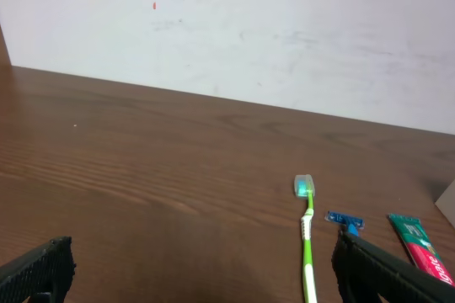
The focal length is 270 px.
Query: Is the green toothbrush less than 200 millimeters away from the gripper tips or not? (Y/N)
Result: N
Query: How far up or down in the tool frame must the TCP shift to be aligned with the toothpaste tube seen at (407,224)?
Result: 145 millimeters down
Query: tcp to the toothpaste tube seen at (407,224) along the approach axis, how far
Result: ~180 millimeters
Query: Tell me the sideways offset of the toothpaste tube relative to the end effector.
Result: 247 millimeters right
